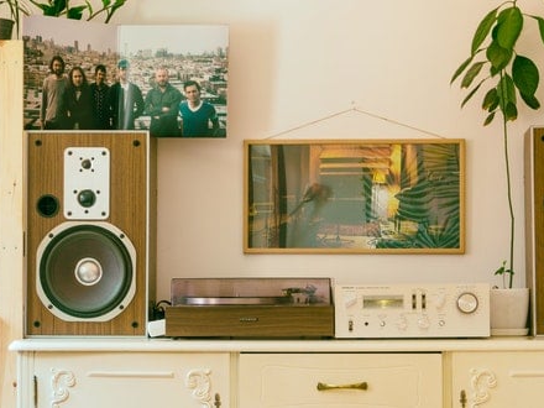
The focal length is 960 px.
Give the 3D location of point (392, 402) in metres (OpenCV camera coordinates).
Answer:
(0.30, 0.49, 2.38)

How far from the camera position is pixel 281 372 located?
2379 mm

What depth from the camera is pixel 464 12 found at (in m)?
2.84

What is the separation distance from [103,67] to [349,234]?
0.86m

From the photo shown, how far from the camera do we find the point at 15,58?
2539mm

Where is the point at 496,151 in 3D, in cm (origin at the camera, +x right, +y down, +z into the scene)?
(66, -15, 281)

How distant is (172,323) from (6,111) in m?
0.71

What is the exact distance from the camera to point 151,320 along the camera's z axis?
262 cm

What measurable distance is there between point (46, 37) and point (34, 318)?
78 centimetres

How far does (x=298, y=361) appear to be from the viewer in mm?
2379

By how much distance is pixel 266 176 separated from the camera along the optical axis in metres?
2.84

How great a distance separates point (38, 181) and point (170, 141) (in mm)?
475

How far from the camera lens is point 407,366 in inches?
93.5

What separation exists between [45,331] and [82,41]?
2.68ft

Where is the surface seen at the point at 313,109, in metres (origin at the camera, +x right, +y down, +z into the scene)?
(0.12, -0.28, 2.85)

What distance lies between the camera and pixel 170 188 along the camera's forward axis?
2854 millimetres

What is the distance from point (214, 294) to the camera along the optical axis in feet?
8.36

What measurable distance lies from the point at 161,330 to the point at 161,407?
0.20 meters
